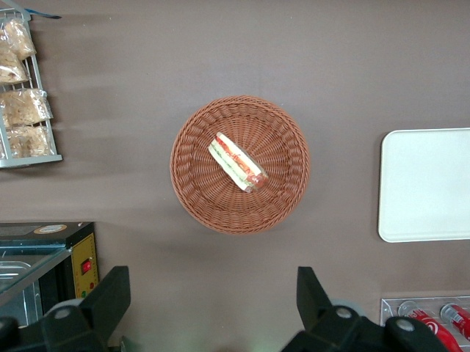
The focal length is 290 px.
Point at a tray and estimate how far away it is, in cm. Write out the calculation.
Pixel: (424, 169)
Edges: (424, 130), (424, 240)
Apparent span = 240 - 130 = 110 px
True span ≈ 25.6 cm
Distance = focal length × true span / apparent span = 290 × 25.6 / 110 = 67.5 cm
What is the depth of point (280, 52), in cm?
60.0
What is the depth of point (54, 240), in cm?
54.8
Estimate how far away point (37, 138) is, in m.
0.57
